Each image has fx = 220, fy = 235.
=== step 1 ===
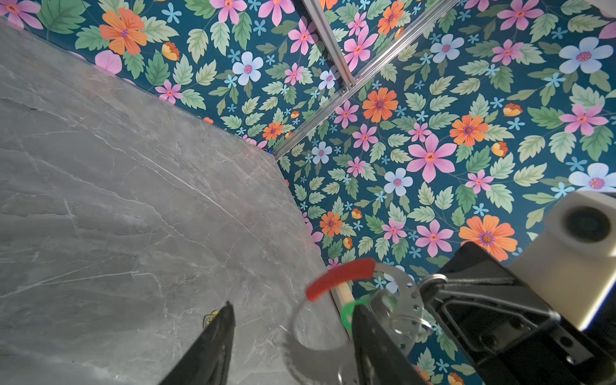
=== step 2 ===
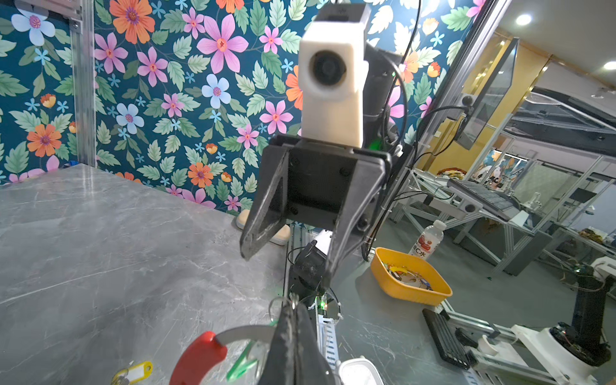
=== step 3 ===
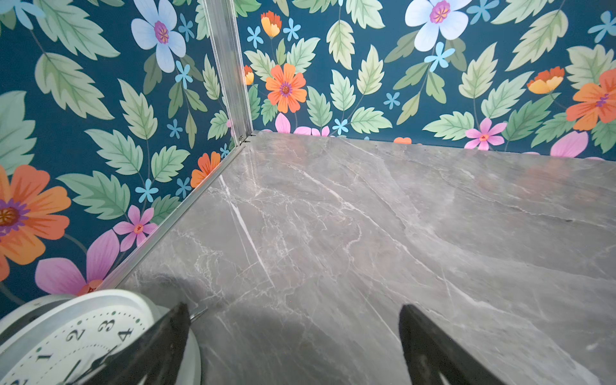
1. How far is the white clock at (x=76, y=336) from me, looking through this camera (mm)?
131 mm
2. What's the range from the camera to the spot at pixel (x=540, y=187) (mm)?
287 mm
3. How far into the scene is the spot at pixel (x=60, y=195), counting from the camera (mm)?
222 mm
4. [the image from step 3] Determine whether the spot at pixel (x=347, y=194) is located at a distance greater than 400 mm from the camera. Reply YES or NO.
NO
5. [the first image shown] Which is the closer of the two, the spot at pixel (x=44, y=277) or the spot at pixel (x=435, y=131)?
The spot at pixel (x=44, y=277)
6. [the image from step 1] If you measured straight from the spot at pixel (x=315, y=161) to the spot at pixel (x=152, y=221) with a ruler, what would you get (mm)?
643 mm
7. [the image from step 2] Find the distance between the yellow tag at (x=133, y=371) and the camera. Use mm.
321 mm
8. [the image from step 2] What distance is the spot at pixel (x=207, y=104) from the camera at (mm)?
667 mm
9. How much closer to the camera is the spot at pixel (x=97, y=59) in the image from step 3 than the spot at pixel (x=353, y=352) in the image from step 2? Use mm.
228 mm
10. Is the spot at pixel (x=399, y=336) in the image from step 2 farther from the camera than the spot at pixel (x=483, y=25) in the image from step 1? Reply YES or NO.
NO
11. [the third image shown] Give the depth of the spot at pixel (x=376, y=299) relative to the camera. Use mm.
188 mm
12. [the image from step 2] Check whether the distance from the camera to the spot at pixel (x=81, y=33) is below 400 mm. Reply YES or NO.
NO
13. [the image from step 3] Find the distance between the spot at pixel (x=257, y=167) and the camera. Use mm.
358 mm
